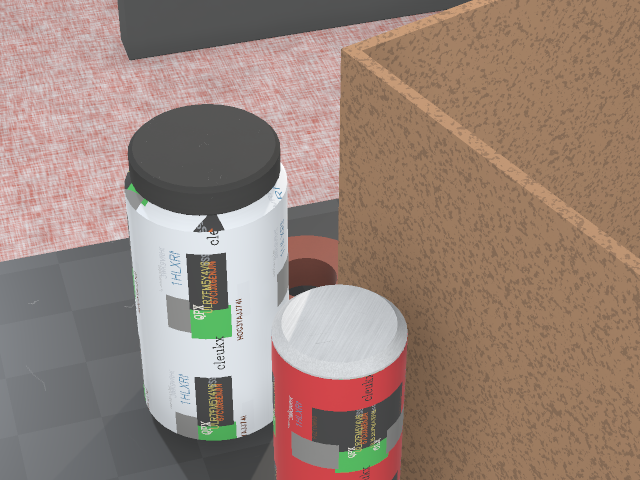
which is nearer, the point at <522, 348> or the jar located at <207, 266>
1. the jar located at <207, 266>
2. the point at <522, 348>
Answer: 2
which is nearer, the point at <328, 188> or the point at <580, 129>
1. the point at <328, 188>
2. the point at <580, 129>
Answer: 2
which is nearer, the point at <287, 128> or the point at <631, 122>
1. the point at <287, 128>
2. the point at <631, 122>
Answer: 2
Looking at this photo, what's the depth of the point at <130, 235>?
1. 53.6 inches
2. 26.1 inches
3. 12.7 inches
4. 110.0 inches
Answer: 2
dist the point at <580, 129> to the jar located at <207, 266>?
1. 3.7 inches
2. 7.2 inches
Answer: 2
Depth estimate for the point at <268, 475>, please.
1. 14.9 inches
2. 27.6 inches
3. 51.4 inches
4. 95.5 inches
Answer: 2
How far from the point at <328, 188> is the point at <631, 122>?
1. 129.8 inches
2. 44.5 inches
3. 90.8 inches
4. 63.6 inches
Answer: 4
